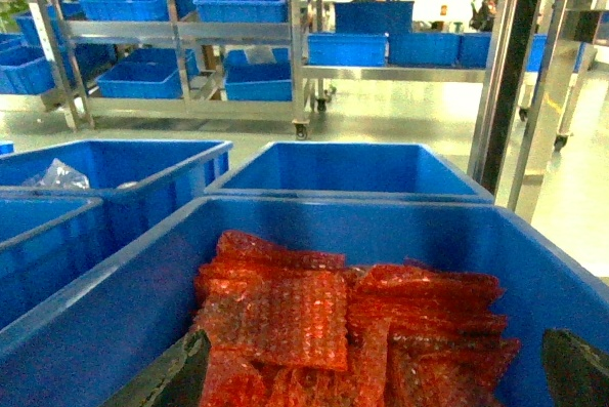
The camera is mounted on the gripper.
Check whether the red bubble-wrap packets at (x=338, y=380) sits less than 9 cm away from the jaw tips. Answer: no
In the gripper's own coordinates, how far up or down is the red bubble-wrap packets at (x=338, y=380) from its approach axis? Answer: down by 16.1 cm
